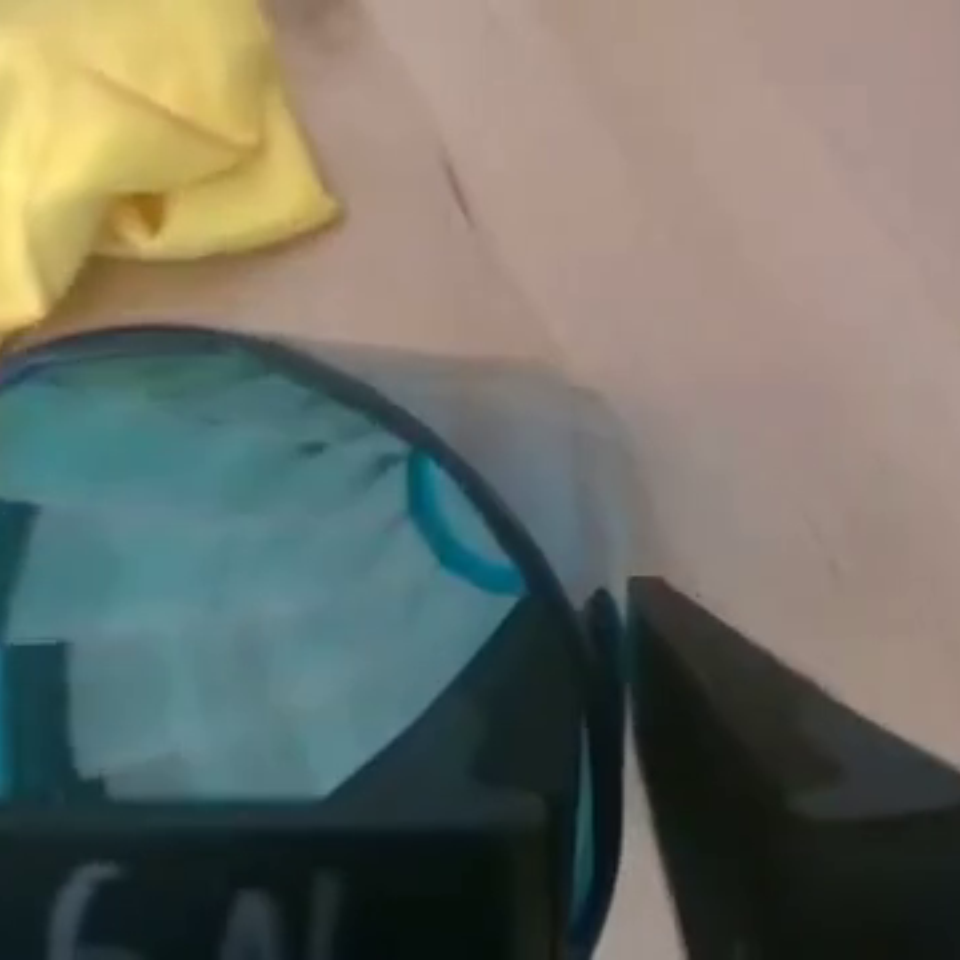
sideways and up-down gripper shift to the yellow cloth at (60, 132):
17.0cm left; 6.3cm up
